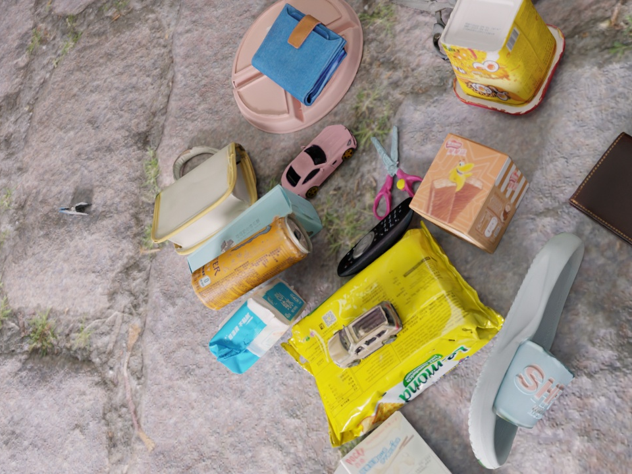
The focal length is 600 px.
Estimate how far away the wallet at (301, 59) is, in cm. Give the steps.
Edges: (267, 33), (332, 77)
Physical size ≈ 11.0 cm
Size in pixels = √((332 - 267)² + (77 - 33)²) = 78 px
Distance from the camera = focal length · physical size / size in pixels = 600 · 11.0 / 78 = 84.6 cm
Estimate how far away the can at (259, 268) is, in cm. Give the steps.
Edges: (198, 297), (303, 229)
Physical size ≈ 15.5 cm
Size in pixels = √((303 - 198)² + (297 - 229)²) = 125 px
Distance from the camera = focal length · physical size / size in pixels = 600 · 15.5 / 125 = 74.4 cm
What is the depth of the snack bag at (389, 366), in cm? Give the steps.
Edges: (333, 446), (495, 311)
Physical size ≈ 24.3 cm
Size in pixels = √((495 - 333)² + (446 - 311)²) = 211 px
Distance from the camera = focal length · physical size / size in pixels = 600 · 24.3 / 211 = 69.1 cm
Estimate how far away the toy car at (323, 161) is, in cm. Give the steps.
Edges: (348, 129), (290, 191)
Physical size ≈ 11.5 cm
Size in pixels = √((348 - 290)² + (191 - 129)²) = 85 px
Distance from the camera = focal length · physical size / size in pixels = 600 · 11.5 / 85 = 81.2 cm
